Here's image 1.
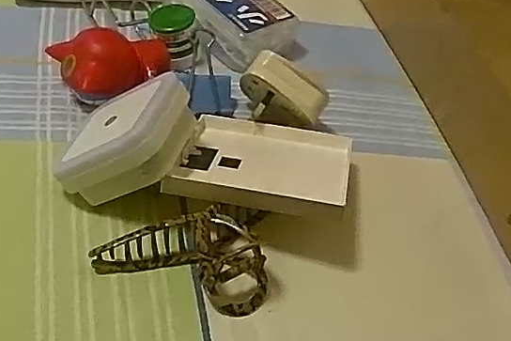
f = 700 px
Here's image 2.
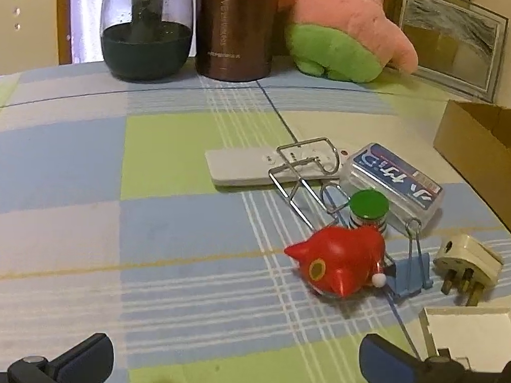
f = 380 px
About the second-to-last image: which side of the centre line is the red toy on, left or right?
Left.
